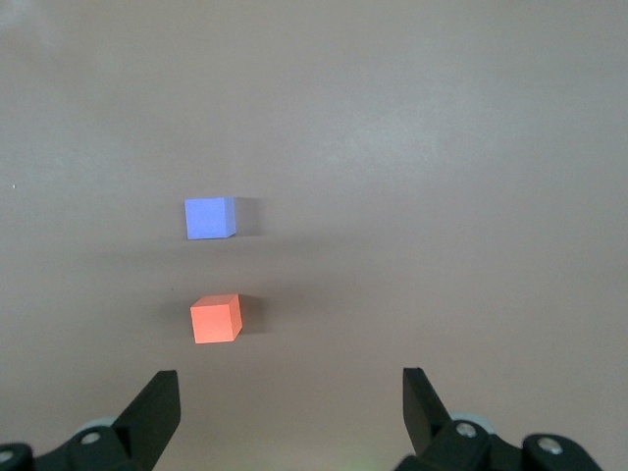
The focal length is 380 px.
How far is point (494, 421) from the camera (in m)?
0.66
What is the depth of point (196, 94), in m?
0.60
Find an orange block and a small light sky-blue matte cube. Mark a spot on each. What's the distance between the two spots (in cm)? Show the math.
Orange block: at (217, 319), depth ≈ 59.0 cm
Small light sky-blue matte cube: at (210, 216), depth ≈ 56.1 cm
Offset in the image plane ≈ 15.9 cm
Depth offset = 59.0 − 56.1 = 2.9 cm
Straight-line distance = √(offset in the image plane² + depth offset²) = √(15.9² + 2.9²) = 16.2 cm
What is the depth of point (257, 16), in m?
0.58
